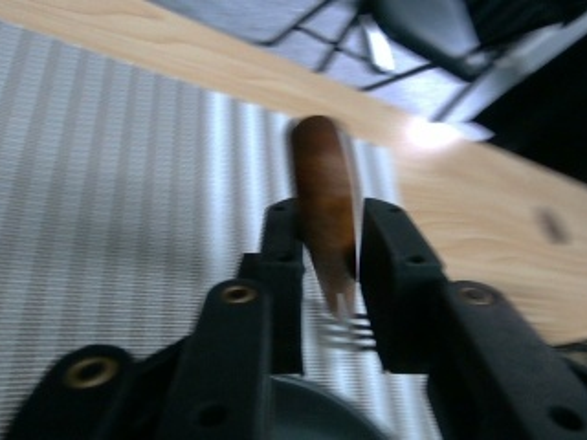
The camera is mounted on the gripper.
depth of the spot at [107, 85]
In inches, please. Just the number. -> 8
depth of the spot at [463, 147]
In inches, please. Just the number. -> 16
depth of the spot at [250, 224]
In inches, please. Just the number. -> 9
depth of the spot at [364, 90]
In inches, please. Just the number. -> 58
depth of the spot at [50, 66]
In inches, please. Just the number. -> 8
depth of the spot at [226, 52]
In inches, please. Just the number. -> 11
